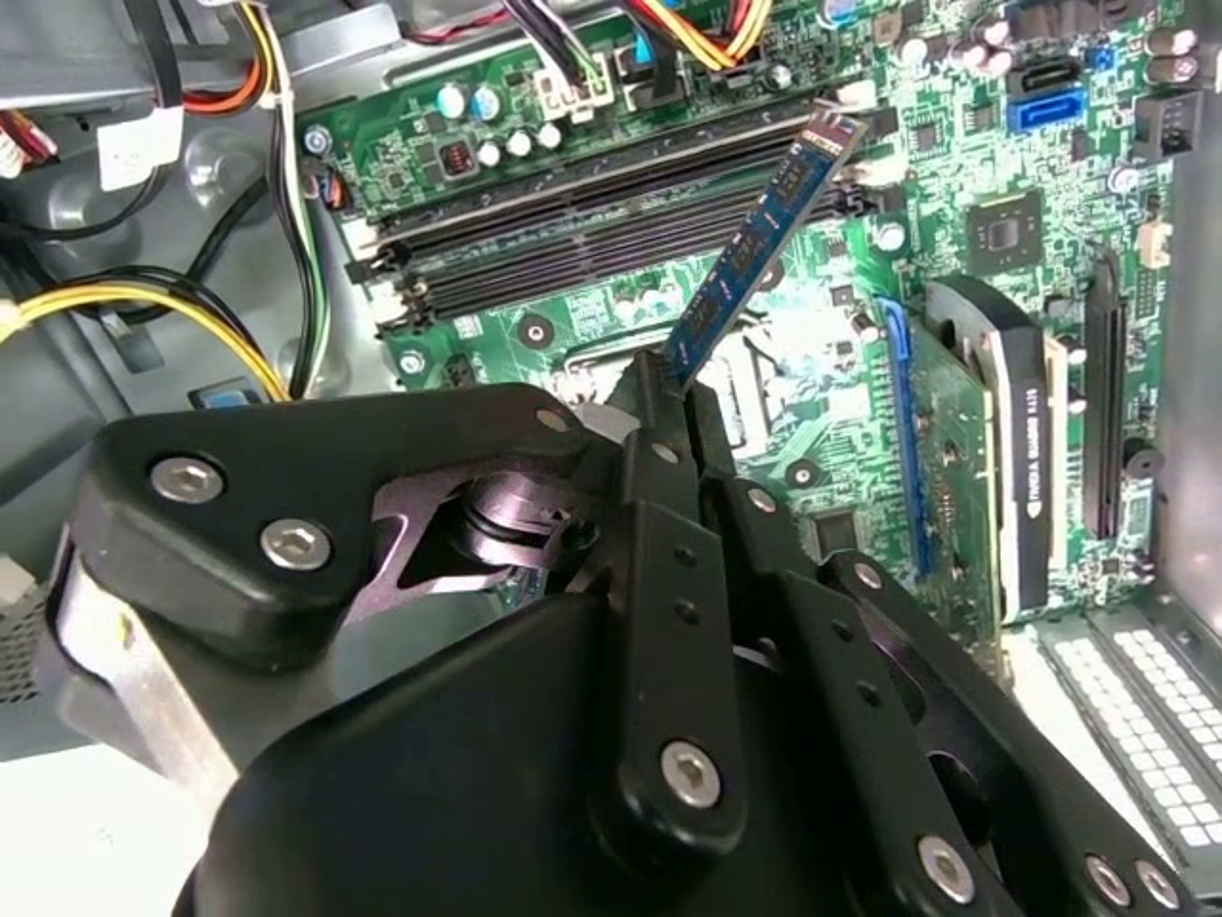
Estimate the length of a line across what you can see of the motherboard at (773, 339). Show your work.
Actual size ≈ 25.3 cm
Endpoints: (382, 339), (1161, 339)
Apparent size = 1161 - 382 = 779 px
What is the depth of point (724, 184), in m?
0.221
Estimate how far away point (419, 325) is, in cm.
24.0
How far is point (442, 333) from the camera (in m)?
0.251
